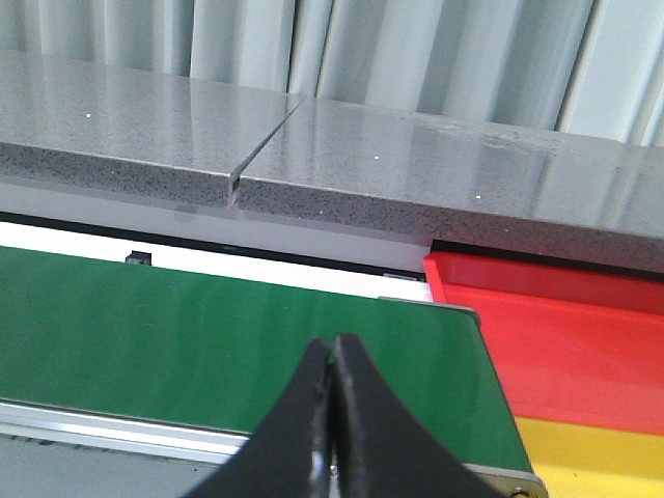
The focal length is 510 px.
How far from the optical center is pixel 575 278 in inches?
21.83

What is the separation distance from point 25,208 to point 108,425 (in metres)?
0.417

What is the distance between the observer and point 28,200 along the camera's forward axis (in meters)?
0.572

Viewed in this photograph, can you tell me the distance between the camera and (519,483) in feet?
0.822

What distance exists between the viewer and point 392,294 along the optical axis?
1.770ft

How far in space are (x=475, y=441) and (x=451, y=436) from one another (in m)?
0.012

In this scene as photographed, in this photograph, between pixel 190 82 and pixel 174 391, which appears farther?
pixel 190 82

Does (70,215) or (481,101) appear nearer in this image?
(70,215)

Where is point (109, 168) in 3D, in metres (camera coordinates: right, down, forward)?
(-0.229, -0.071, 0.537)

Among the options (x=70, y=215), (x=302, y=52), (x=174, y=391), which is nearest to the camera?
(x=174, y=391)

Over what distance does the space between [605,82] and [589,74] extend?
0.121 feet

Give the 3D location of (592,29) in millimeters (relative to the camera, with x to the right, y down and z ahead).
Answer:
(526, -413, 1028)

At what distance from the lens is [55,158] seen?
537mm

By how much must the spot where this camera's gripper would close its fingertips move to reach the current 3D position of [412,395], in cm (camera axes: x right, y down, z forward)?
(4.5, 6.0, 17.9)

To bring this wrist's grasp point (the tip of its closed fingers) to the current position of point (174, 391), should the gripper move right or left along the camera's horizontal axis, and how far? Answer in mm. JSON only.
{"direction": "left", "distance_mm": 85}

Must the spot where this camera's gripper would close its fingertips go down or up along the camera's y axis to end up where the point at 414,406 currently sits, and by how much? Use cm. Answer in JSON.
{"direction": "down", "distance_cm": 6.3}

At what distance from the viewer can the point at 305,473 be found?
2.56 inches

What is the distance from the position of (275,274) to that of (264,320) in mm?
206

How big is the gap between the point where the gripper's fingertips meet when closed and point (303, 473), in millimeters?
52

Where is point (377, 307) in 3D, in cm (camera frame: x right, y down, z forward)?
(3.6, 5.2, 37.7)

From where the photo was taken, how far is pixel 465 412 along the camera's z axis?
0.947ft

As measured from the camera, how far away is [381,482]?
0.204ft

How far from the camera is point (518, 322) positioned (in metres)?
0.519

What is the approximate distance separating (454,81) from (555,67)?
7.94 inches

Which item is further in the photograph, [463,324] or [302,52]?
[302,52]

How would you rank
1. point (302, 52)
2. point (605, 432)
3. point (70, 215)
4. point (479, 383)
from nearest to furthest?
1. point (479, 383)
2. point (605, 432)
3. point (70, 215)
4. point (302, 52)

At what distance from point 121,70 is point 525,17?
0.843 metres
